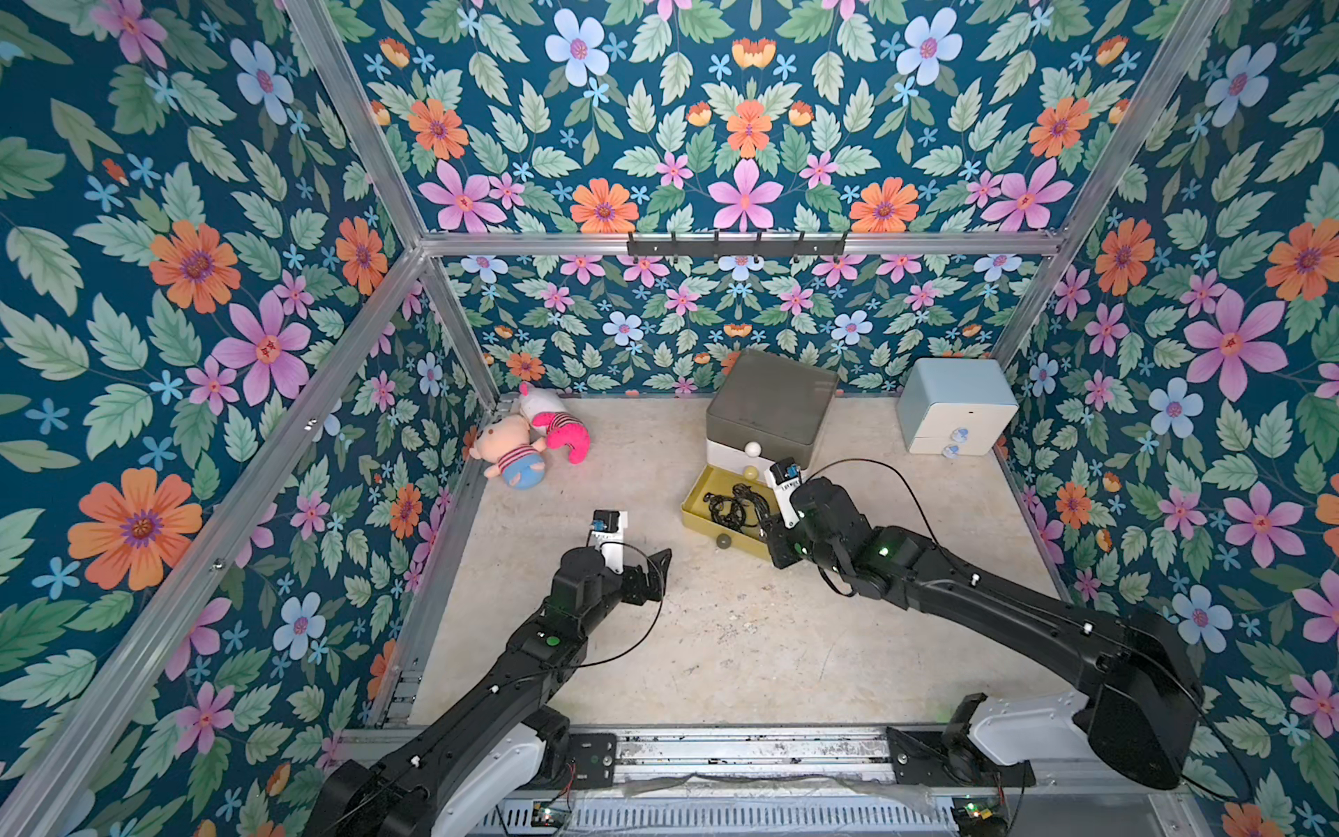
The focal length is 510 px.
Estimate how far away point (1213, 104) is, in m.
0.692
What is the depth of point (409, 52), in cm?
73.4
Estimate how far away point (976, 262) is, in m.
1.000
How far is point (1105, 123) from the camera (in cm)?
81.2
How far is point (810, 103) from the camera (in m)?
0.786
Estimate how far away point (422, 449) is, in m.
1.011
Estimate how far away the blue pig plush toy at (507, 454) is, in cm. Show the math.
Actual size ≈ 12.5 cm
Edge pixels: (483, 475), (531, 434)
Size in pixels = √((531 - 483)² + (475 - 434)²) = 63 px
Depth = focal length × actual size / size in pixels = 510 × 12.5 / 63 = 101.2 cm
